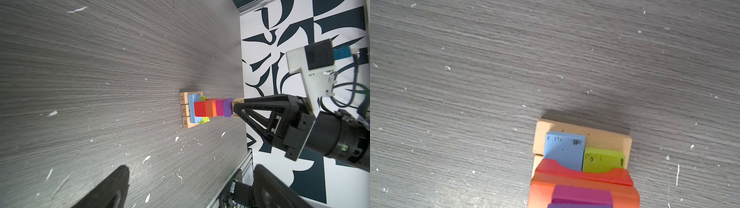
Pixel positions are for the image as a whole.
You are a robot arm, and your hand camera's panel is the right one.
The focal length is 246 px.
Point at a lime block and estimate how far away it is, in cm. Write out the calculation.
Location: (601, 159)
Endpoints: (583, 159), (624, 163)
Span in pixels = √((624 - 583)² + (163 - 159)²) = 41 px
Actual span ≈ 2.9 cm
Depth = focal length · actual span / span in pixels = 246 · 2.9 / 41 = 17.4 cm
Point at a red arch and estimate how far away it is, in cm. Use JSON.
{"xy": [585, 177], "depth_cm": 15.0}
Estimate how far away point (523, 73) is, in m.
0.20
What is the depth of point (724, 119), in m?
0.20
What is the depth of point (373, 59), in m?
0.20
